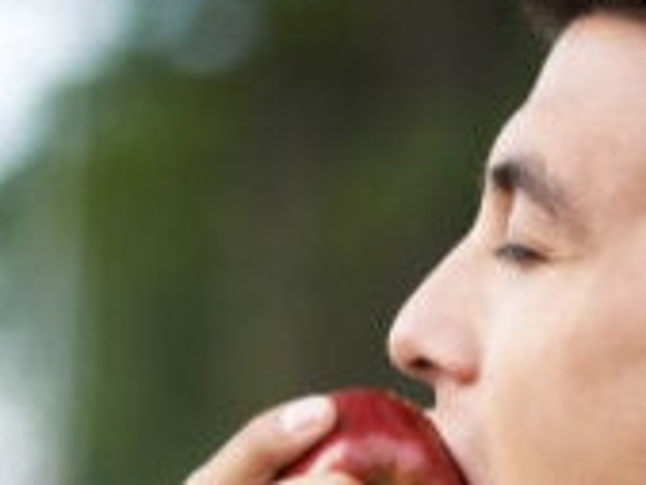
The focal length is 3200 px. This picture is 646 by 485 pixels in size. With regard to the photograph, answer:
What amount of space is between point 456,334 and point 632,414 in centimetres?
16

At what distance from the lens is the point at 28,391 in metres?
45.6

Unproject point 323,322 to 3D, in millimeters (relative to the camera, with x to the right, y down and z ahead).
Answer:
(0, 442, 17625)

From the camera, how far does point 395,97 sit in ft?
53.6

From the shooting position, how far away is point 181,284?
104ft

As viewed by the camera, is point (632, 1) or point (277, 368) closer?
point (632, 1)

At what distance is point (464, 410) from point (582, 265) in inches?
6.1

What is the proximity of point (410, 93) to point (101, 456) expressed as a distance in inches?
973

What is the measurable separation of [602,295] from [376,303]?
1311cm

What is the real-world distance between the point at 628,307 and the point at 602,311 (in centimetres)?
2

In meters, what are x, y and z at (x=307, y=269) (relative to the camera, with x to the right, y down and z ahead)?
(-0.09, 0.16, 19.22)

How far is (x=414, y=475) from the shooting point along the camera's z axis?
228 cm

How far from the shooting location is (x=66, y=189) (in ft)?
92.8

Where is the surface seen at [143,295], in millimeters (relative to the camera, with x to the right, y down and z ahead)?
(-1904, 570, 34068)

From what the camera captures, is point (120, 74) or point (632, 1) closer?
point (632, 1)

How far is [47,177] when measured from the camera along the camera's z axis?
29.0 metres

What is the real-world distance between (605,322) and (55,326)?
34364 millimetres

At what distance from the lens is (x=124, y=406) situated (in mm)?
37136

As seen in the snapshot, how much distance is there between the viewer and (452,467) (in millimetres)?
2285

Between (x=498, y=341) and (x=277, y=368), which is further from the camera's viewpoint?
(x=277, y=368)

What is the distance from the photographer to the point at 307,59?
65.4ft
